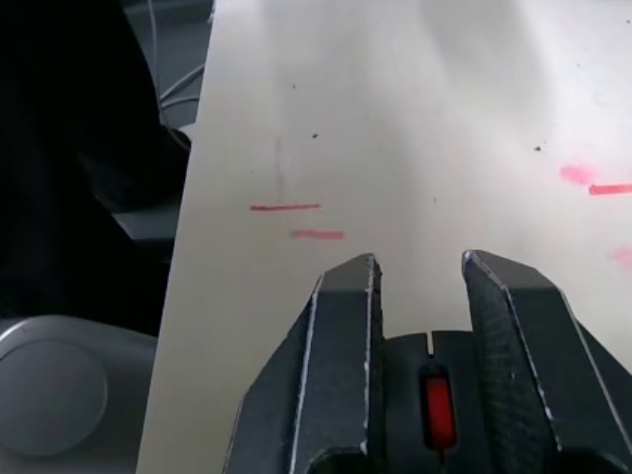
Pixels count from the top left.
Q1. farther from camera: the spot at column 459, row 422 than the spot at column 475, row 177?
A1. nope

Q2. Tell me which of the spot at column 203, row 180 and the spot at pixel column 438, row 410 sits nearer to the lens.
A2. the spot at pixel column 438, row 410

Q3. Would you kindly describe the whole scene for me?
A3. A dark two-jawed gripper reaches over a pale, flat surface that has several red and pink marks and a few dark specks on it. To the left, beyond the surface's edge, there are dark shapes, some thin cables and a grey rounded object. Nothing is held between the jaws.

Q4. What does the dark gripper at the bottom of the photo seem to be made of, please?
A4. It seems to be made of hard black plastic or painted metal, with worn edges.

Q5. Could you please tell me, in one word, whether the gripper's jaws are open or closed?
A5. Open

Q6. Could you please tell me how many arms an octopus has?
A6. Eight arms

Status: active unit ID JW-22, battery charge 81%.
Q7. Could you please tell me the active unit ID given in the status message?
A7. The active unit ID is JW-22.

